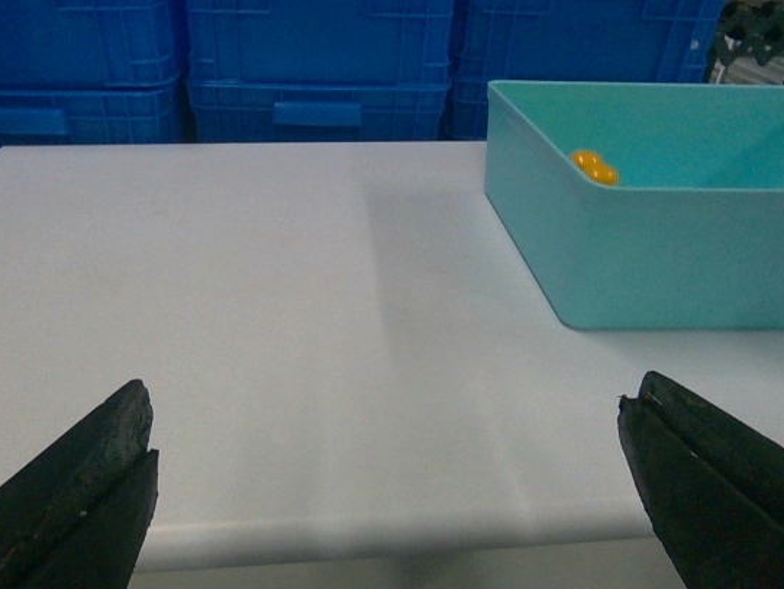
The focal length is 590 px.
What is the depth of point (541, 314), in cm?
38.2
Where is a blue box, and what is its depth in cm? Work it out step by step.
Position in the image: (341, 2)
Opposite edges: (187, 3), (452, 3)
Size in pixels = 452 - 187 = 265 px
Physical size ≈ 28.5 cm
Distance = focal length × physical size / size in pixels = 590 × 28.5 / 265 = 63.5 cm
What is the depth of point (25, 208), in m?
0.51
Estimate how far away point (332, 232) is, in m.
0.48
